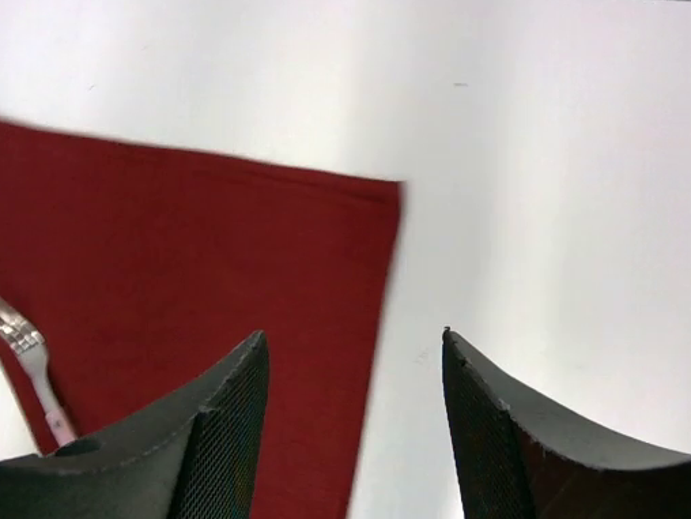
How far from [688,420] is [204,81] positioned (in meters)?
0.43

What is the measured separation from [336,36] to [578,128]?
19.7 centimetres

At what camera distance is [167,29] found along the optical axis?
1.466 feet

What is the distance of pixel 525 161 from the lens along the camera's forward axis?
0.38 m

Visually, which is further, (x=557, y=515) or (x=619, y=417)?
(x=619, y=417)

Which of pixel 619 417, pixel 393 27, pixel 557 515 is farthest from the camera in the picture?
pixel 393 27

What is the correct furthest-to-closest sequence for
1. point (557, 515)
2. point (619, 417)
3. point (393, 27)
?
1. point (393, 27)
2. point (619, 417)
3. point (557, 515)

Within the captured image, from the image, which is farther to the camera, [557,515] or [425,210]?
[425,210]

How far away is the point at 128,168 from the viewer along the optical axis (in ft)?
1.43

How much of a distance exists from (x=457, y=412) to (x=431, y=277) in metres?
0.27

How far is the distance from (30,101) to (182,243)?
19.7 centimetres

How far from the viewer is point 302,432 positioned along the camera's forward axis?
1.271 feet

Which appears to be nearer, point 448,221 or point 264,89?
point 448,221

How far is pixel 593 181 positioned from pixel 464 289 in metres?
0.12

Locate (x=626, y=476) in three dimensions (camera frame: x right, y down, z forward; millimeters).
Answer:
(24, 18, 43)

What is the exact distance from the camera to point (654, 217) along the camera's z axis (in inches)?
14.11

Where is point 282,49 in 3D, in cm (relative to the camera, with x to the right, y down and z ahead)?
(-5.0, -16.7, 42.5)

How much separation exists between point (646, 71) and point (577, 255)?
0.14 metres

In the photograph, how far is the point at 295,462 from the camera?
386 mm

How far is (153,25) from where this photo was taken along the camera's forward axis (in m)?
0.45

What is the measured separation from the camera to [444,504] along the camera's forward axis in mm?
365

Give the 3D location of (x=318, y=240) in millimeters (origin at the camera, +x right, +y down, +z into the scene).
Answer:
(-19, -14, 400)

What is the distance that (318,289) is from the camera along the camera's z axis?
15.59 inches
